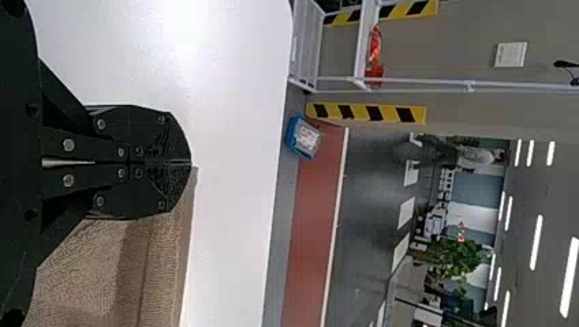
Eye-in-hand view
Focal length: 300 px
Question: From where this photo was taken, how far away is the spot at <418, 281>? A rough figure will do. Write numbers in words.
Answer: seven hundred ninety-six centimetres

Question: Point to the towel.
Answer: <123, 271>

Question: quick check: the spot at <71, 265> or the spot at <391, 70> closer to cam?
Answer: the spot at <71, 265>

